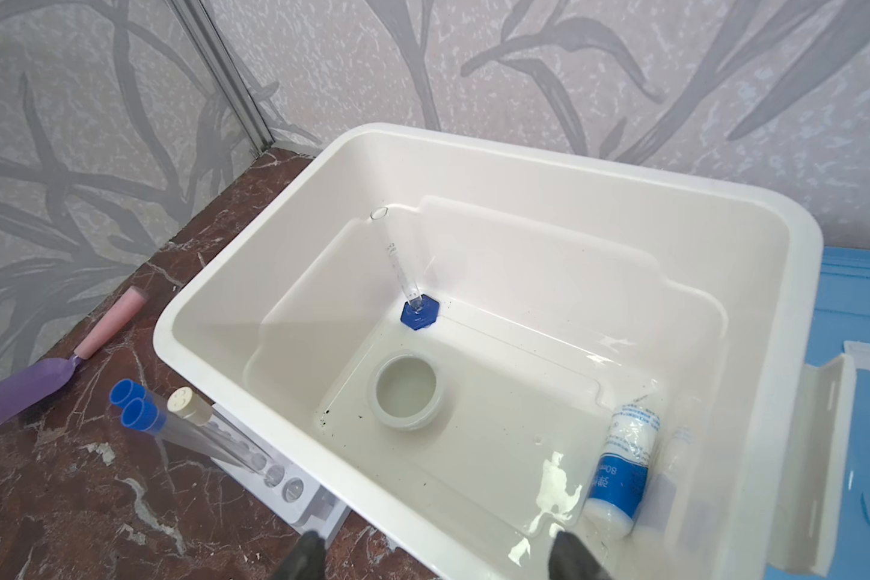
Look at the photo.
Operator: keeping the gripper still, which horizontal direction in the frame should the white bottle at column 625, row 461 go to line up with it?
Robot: left
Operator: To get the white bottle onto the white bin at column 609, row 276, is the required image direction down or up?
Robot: up
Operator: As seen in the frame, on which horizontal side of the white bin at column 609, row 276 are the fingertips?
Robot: left
